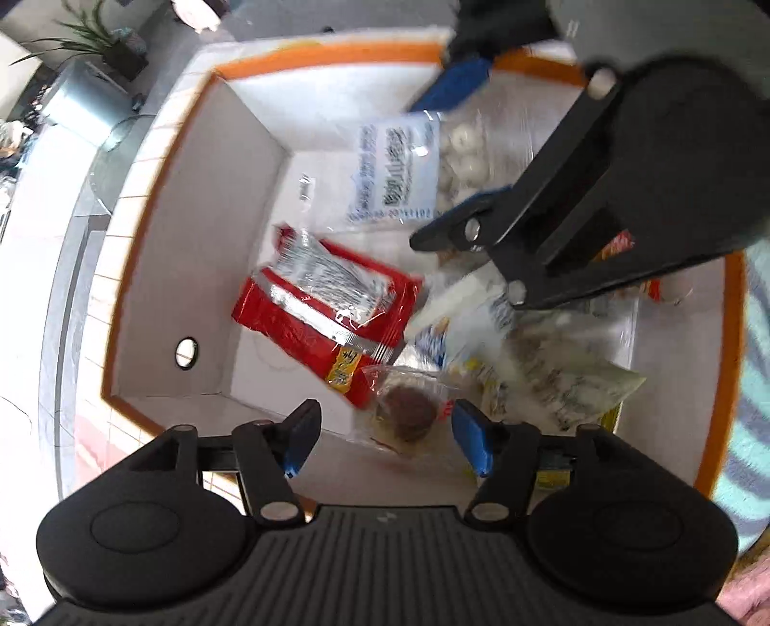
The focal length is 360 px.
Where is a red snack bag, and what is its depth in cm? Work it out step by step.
Pixel: (338, 309)
Endpoints: (297, 359), (355, 252)
Size in the image = √((355 − 297)² + (359 − 252)²) = 122 px
Physical size ≈ 7.5 cm
Distance from the camera = focal length × physical size ÷ size in the image = 360 × 7.5 ÷ 122 = 22.1 cm
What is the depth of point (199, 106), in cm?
17.8
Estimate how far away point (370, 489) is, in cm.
14.3
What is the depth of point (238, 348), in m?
0.232
